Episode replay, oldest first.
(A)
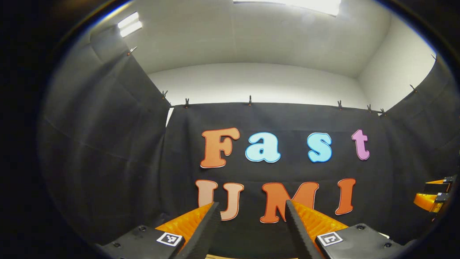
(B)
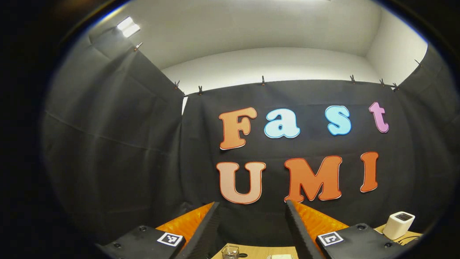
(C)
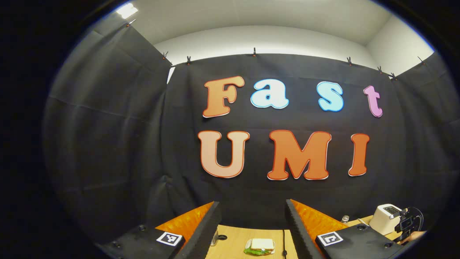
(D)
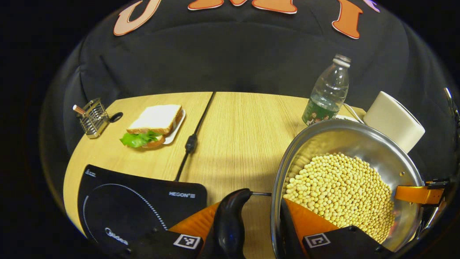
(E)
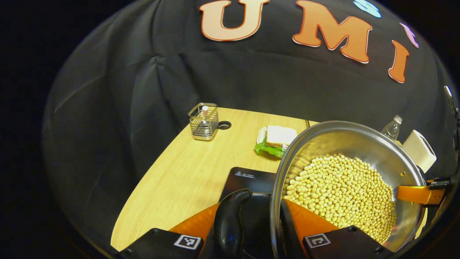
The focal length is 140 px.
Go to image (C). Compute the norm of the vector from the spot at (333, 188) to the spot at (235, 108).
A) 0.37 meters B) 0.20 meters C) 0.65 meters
C)
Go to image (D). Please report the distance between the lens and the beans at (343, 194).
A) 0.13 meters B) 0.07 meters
A)
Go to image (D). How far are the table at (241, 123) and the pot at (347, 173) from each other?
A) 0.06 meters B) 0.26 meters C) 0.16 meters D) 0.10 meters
B)
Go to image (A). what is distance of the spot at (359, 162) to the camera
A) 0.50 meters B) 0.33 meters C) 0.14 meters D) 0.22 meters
A)
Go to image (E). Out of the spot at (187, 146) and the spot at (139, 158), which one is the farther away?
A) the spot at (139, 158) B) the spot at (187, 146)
A)
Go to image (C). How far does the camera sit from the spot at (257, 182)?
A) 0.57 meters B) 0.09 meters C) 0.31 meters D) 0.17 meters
A)
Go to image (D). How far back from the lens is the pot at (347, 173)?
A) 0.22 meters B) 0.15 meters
B)
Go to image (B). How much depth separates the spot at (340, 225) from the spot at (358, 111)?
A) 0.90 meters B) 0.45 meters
B)
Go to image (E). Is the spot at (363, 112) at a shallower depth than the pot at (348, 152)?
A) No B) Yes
A)
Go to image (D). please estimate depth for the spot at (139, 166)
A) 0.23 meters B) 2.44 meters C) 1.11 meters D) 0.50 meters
A)
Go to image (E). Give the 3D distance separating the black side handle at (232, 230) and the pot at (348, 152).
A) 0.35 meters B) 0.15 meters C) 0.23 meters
C)
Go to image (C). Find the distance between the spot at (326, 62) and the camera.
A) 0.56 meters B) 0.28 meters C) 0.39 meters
A)
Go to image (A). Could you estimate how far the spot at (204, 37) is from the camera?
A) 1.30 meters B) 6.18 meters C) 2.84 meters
A)
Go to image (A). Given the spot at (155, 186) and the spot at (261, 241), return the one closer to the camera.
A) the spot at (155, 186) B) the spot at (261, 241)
B)
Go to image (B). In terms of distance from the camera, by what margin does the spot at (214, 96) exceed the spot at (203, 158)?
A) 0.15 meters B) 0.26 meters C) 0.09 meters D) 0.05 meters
A)
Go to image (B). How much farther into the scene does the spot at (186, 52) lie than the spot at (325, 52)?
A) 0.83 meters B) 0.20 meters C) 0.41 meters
C)
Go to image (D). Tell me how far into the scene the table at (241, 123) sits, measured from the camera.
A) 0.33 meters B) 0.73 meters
A)
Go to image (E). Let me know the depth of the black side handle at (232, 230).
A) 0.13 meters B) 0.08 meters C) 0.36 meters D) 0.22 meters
B)
